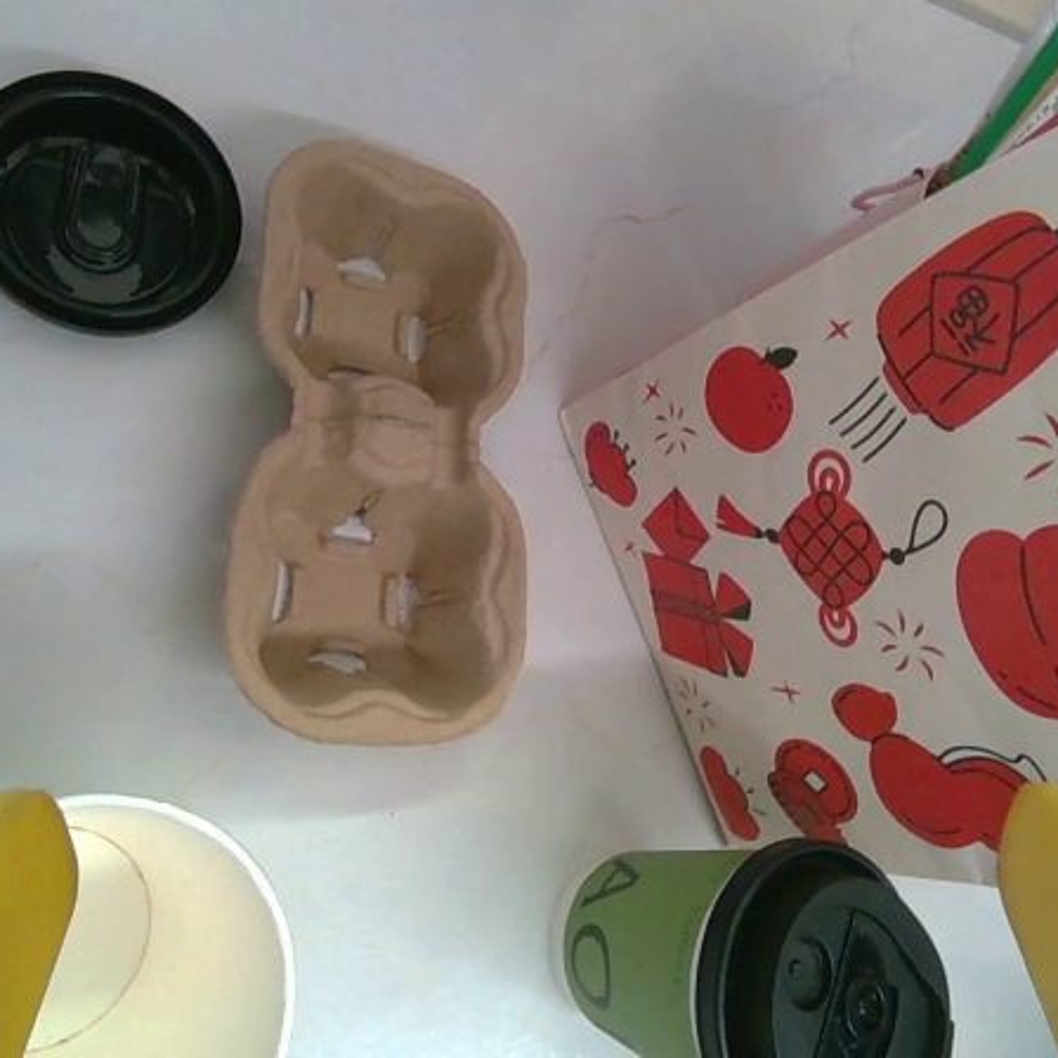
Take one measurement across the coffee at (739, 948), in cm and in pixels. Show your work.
Actual span ≈ 12.6 cm
Edge pixels: (563, 948), (936, 948)
Span in the image = 936 - 563 = 373 px
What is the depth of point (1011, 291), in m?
0.243
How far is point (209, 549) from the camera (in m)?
0.323
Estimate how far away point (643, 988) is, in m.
0.290
